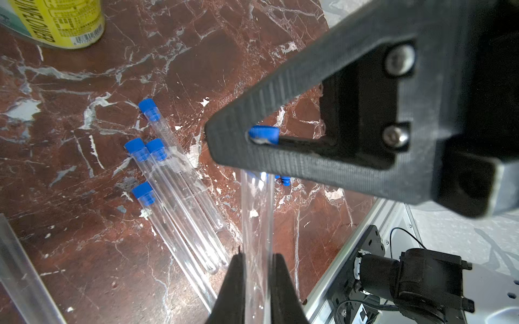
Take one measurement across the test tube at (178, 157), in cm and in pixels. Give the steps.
True span ~ 16.1 cm
Edges: (144, 100), (222, 228)
Apparent span = sqrt((222 - 144)**2 + (228 - 100)**2) = 150 px
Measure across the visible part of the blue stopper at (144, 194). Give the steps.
True span ~ 2.1 cm
Edges: (139, 184), (149, 204)
Apparent span = sqrt((149 - 139)**2 + (204 - 184)**2) = 22 px
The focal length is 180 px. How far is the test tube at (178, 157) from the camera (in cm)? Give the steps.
Depth = focal length * true span / apparent span = 180 * 16.1 / 150 = 19.3 cm
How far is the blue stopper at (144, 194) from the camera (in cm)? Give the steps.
Depth = focal length * true span / apparent span = 180 * 2.1 / 22 = 17.2 cm
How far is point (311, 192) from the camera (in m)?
0.327
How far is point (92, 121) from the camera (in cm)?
17.4
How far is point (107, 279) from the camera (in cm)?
16.1
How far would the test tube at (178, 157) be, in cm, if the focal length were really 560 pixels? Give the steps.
Depth = focal length * true span / apparent span = 560 * 16.1 / 150 = 60.1 cm
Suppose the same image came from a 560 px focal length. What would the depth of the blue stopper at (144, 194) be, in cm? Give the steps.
Depth = focal length * true span / apparent span = 560 * 2.1 / 22 = 53.5 cm
